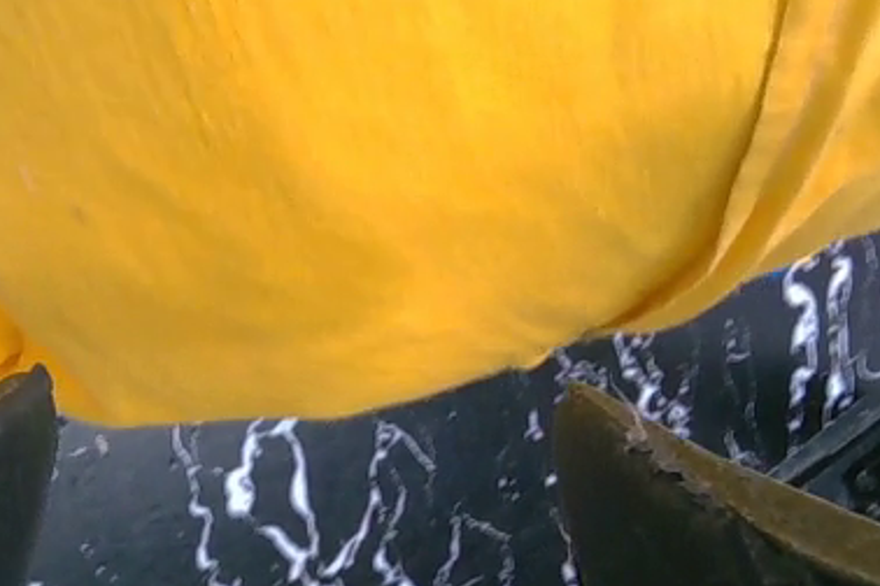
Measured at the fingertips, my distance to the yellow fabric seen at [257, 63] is 2.1 in.
